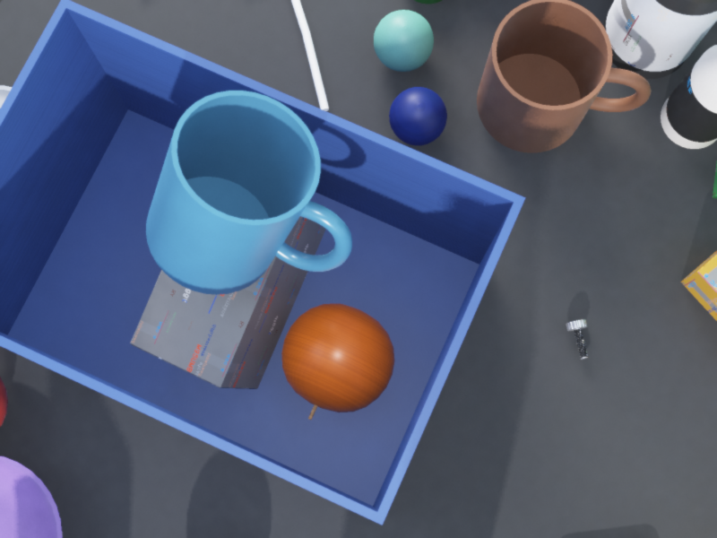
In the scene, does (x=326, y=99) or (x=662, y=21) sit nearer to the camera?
(x=662, y=21)

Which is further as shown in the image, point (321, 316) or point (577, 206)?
point (577, 206)

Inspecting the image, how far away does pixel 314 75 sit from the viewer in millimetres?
772

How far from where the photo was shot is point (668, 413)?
724mm

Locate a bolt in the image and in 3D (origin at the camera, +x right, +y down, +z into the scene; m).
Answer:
(579, 335), at (0.158, 0.048, 0.726)

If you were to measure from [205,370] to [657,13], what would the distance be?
385 millimetres

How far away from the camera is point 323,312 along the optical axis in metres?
0.671

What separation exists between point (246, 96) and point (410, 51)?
214 mm

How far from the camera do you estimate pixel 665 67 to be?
75.7 cm

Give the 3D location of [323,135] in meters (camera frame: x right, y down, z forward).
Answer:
(-0.021, -0.081, 0.619)

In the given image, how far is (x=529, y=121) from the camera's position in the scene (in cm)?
70.4

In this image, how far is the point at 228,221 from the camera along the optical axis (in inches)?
20.81

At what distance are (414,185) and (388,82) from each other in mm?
170

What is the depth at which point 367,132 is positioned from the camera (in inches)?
23.19

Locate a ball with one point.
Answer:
(418,116)

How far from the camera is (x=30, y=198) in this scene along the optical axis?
0.672m

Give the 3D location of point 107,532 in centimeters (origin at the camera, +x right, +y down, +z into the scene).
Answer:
(-17.5, 18.3, 70.6)

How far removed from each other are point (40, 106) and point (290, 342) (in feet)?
0.714

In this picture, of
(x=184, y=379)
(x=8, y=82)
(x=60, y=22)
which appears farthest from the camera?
(x=8, y=82)
